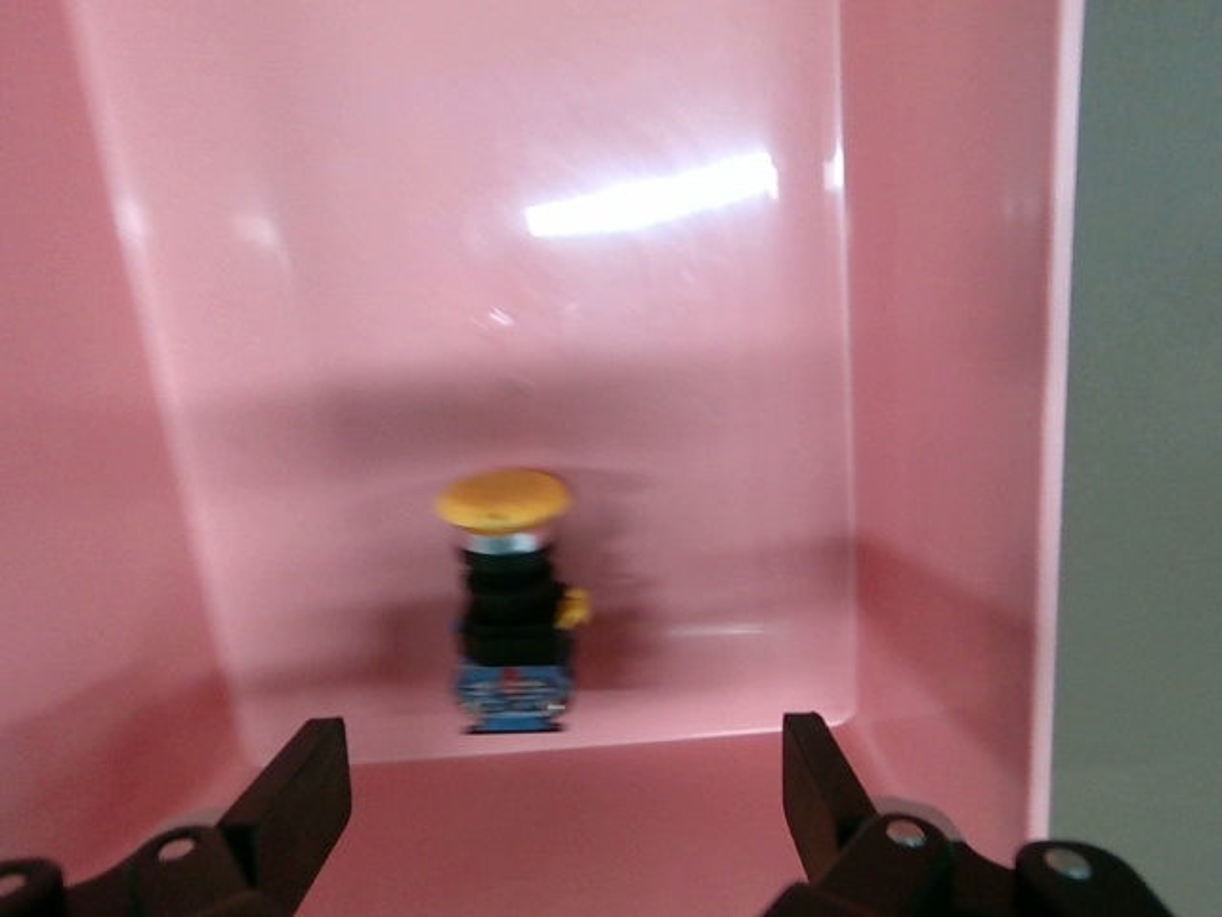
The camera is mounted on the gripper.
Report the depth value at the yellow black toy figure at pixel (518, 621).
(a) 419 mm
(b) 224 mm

b

